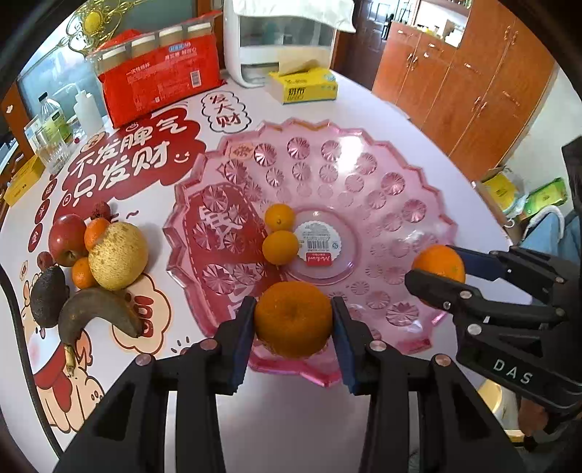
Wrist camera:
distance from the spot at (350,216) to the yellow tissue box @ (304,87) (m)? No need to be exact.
Approx. 0.31 m.
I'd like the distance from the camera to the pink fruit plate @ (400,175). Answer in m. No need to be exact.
Approx. 0.23 m.
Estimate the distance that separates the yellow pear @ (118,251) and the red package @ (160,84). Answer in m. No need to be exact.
Approx. 0.41 m.
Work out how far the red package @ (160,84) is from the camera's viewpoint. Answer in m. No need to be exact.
Approx. 0.33 m.
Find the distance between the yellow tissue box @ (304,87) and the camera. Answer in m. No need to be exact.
Approx. 0.37 m.
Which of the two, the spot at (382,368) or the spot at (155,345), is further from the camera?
The spot at (155,345).
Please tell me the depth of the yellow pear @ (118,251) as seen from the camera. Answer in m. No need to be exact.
Approx. 0.16 m.
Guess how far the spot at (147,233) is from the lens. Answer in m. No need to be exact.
Approx. 0.23 m.
